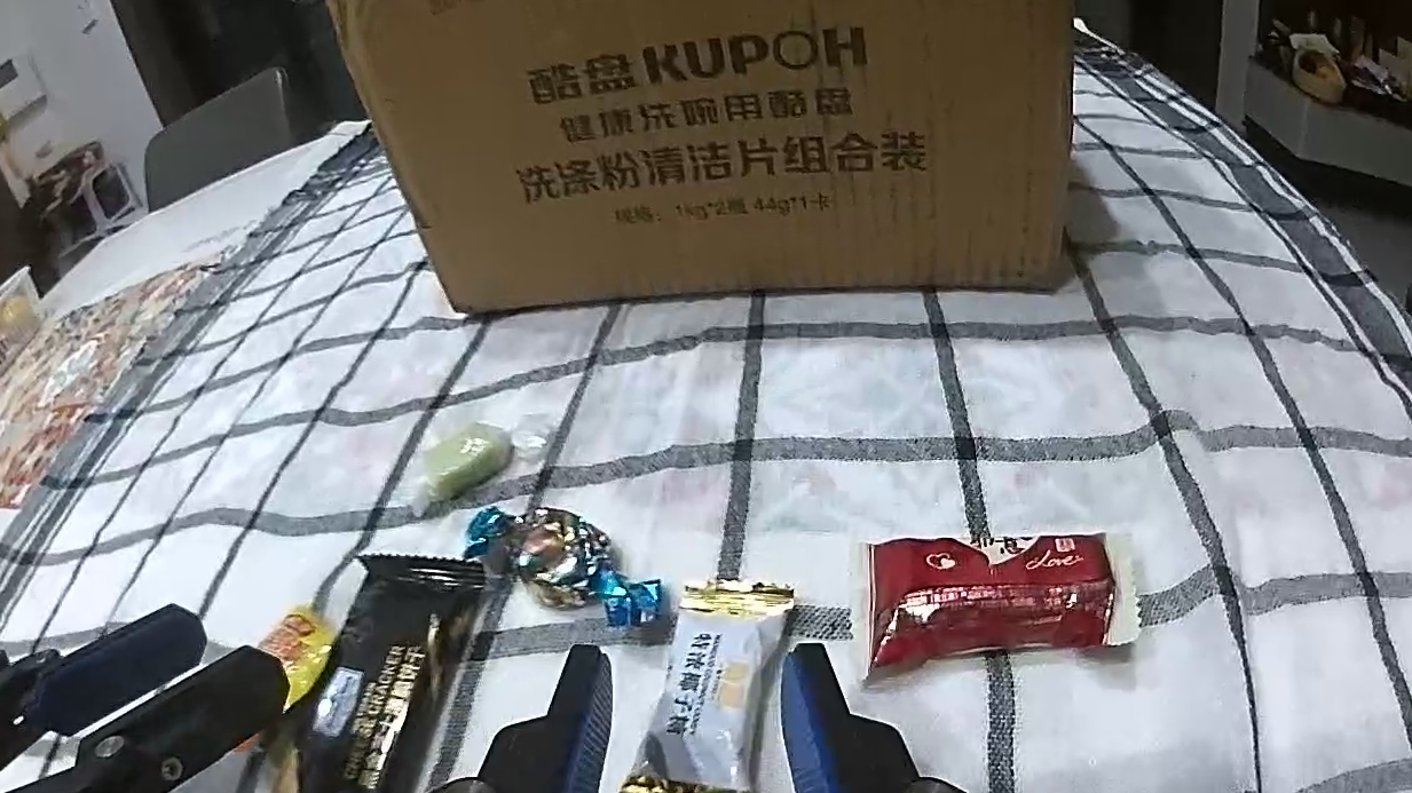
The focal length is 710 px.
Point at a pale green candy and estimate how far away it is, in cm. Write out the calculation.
Position in the image: (465, 458)
Edge pixels: (421, 484), (508, 434)
Span in the image = sqrt((508 - 421)^2 + (484 - 434)^2) = 100 px
Real span: about 3.1 cm
Distance from the camera = focal length * real span / span in the image = 710 * 3.1 / 100 = 22.0 cm
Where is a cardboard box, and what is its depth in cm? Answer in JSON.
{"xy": [783, 65], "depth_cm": 17.7}
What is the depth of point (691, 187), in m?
0.21
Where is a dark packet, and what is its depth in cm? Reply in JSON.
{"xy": [350, 747], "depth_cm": 14.3}
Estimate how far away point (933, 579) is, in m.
0.14
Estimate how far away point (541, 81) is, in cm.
19.2
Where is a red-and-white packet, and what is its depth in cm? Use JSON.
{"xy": [936, 597], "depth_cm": 13.4}
